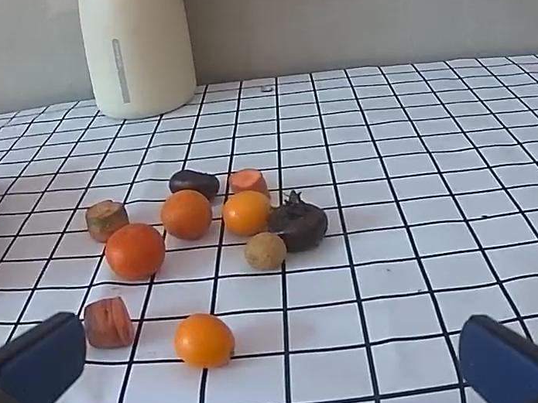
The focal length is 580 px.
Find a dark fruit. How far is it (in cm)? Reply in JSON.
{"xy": [300, 225], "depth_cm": 40.5}
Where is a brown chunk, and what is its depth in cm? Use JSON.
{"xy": [109, 322], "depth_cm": 32.6}
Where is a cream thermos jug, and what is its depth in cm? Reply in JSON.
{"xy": [135, 16], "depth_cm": 62.8}
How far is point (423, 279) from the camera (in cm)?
36.7
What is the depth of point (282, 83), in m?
0.739
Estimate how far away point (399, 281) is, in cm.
36.9
